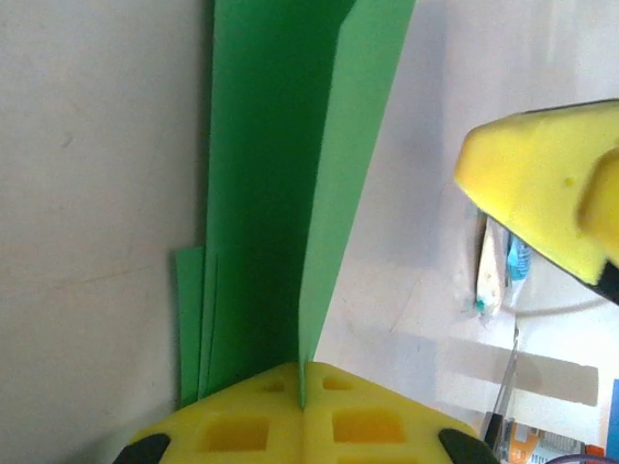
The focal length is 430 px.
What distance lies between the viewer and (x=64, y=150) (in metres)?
0.055

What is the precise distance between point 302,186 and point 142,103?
0.115 feet

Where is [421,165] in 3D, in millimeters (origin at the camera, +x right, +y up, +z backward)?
(48, 29, -186)

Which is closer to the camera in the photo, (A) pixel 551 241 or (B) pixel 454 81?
(A) pixel 551 241

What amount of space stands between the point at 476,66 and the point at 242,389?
0.255 meters

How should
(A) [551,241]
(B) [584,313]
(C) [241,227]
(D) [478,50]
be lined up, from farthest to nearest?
(B) [584,313], (D) [478,50], (A) [551,241], (C) [241,227]

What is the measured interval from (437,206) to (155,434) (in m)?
0.177

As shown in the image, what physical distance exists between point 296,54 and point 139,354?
61 millimetres

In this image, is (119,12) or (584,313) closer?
(119,12)

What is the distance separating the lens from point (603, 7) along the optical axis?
1.772 ft

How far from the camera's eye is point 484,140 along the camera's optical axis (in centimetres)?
12.2

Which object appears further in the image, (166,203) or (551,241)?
(551,241)

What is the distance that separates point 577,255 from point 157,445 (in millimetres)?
126

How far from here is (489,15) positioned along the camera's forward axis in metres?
0.287

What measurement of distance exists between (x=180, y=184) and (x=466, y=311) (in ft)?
0.889

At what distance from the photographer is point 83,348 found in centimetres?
6.0

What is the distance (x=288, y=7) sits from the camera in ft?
0.261

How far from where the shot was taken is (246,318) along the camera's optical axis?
0.085 meters

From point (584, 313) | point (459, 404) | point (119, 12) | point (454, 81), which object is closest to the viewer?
point (119, 12)

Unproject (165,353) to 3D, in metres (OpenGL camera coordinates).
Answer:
(-0.025, -0.021, -0.073)

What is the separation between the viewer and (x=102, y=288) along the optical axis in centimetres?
6.2

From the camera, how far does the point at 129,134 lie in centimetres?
6.3

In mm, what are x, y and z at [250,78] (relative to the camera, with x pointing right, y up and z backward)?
(-11, 28, -77)
